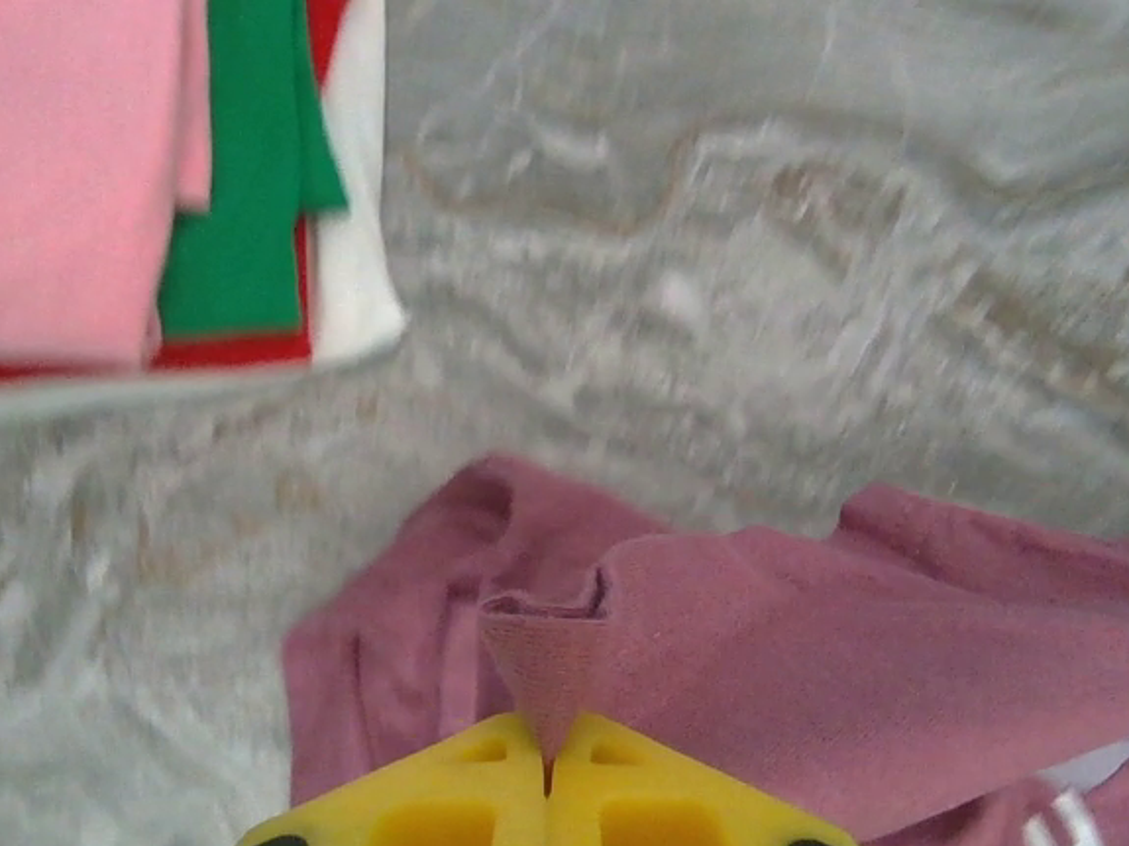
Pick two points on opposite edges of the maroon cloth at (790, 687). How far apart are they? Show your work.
True size ≈ 18.8 cm
Opposite edges: (340, 592), (1088, 751)
Size in pixels = √((1088 - 340)² + (751 - 592)²) = 765 px
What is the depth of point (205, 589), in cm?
22.4
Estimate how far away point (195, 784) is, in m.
0.209
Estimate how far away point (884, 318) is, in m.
0.262
